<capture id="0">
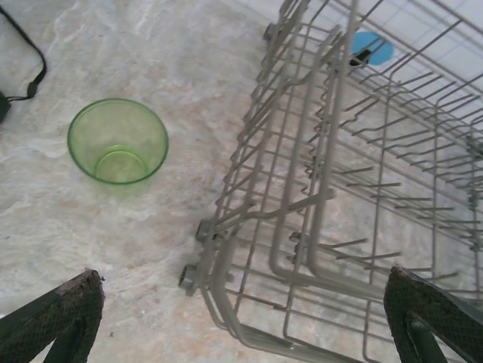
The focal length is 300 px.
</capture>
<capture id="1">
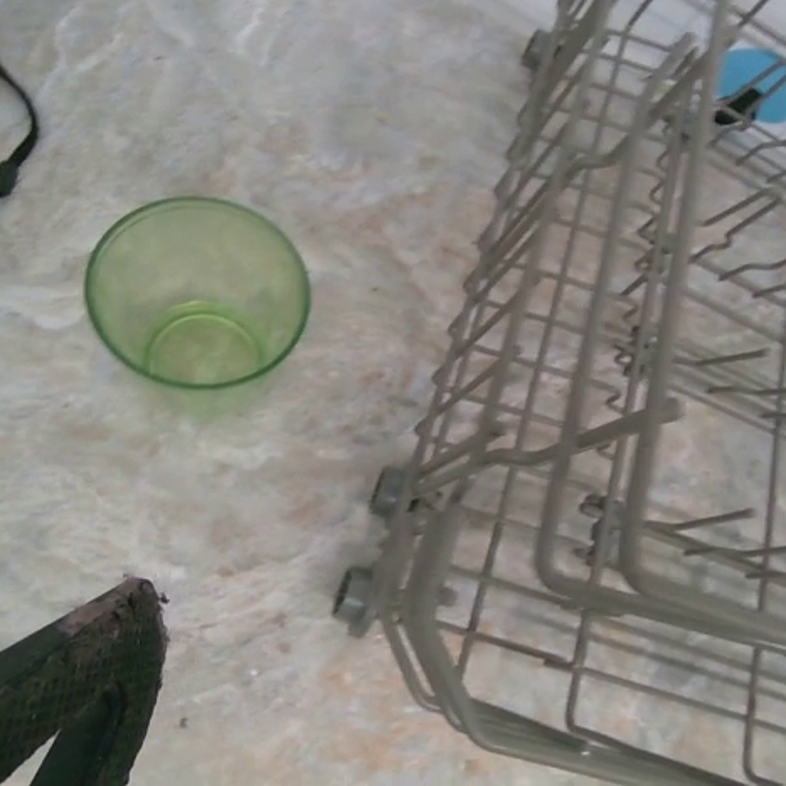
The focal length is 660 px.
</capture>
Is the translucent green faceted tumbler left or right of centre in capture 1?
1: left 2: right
1
